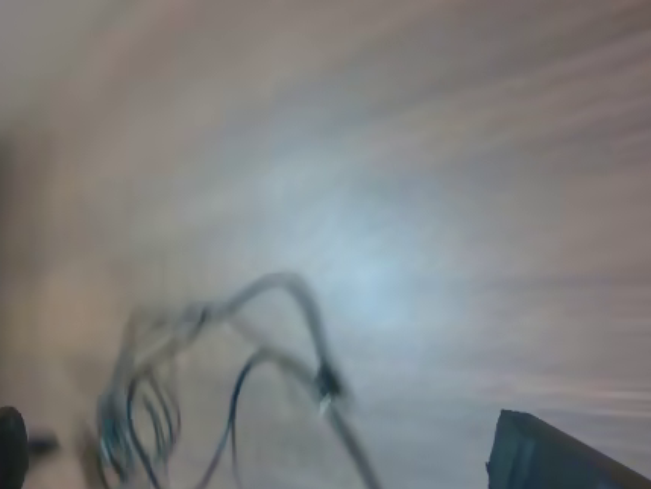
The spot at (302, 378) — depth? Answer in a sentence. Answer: The spot at (302, 378) has a depth from the camera of 31.2 cm.
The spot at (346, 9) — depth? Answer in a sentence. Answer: The spot at (346, 9) has a depth from the camera of 31.1 cm.
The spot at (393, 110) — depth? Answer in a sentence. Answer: The spot at (393, 110) has a depth from the camera of 28.3 cm.
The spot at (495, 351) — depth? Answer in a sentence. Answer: The spot at (495, 351) has a depth from the camera of 23.7 cm.
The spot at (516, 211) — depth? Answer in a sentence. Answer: The spot at (516, 211) has a depth from the camera of 23.6 cm.
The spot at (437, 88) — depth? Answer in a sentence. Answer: The spot at (437, 88) has a depth from the camera of 26.7 cm.
